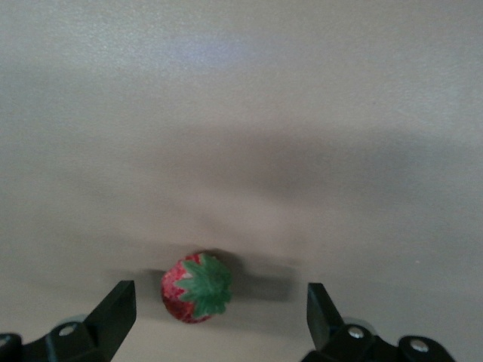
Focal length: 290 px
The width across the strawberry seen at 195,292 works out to 3.4cm.
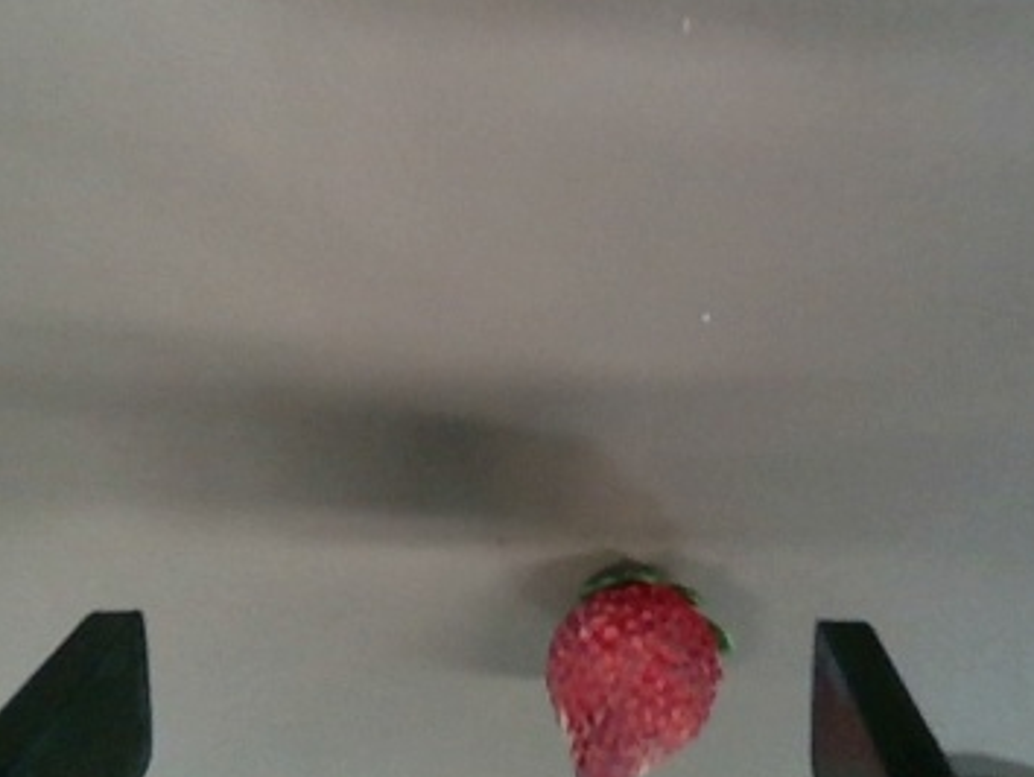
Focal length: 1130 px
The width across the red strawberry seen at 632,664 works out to 3.0cm.
